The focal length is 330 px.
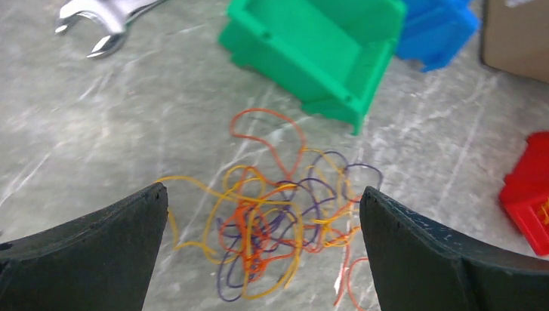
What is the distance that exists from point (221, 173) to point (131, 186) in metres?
0.081

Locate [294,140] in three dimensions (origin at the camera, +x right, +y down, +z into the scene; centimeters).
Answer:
(2.1, -1.6, 34.8)

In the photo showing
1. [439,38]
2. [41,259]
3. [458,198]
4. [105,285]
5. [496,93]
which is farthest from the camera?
[496,93]

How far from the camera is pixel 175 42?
0.974ft

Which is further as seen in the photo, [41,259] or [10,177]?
[10,177]

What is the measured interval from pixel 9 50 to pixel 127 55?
8.2 cm

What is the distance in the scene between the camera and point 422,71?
0.393 metres

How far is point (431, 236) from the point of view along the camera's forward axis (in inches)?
3.41

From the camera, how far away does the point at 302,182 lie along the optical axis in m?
0.351

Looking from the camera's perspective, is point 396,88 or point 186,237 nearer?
point 186,237

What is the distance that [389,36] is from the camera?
1.124 feet

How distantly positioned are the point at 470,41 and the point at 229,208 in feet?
1.397

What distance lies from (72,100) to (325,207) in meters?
0.264

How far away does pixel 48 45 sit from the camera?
0.256m

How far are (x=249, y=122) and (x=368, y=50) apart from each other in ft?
0.530

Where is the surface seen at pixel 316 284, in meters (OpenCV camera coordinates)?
(0.046, 0.142, 0.360)

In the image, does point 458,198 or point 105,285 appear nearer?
point 105,285

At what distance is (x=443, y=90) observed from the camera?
446mm

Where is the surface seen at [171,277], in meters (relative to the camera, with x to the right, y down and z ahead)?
(-0.093, 0.111, 0.296)

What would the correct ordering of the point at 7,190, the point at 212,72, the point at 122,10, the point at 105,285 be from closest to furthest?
1. the point at 105,285
2. the point at 7,190
3. the point at 122,10
4. the point at 212,72

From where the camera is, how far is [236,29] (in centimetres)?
27.2

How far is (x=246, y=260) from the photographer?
0.316 metres

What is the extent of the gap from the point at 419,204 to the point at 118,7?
40.3 centimetres
